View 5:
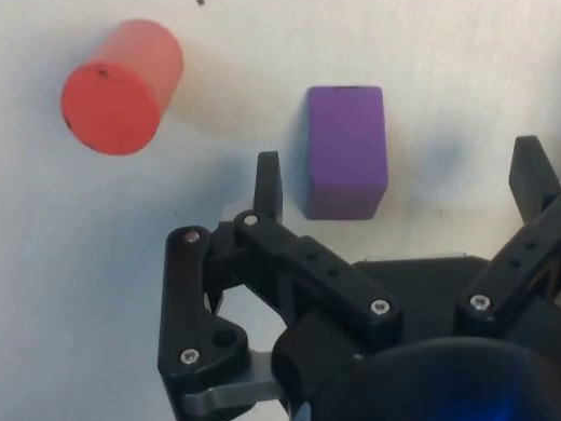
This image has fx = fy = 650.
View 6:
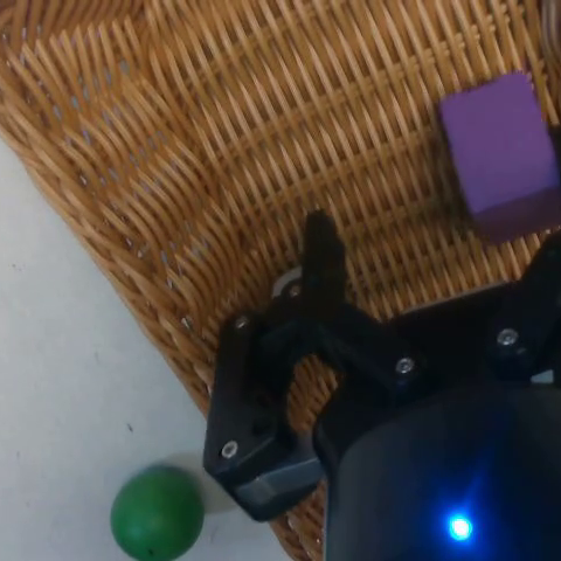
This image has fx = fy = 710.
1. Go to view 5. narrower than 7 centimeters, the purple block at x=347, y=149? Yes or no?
Yes.
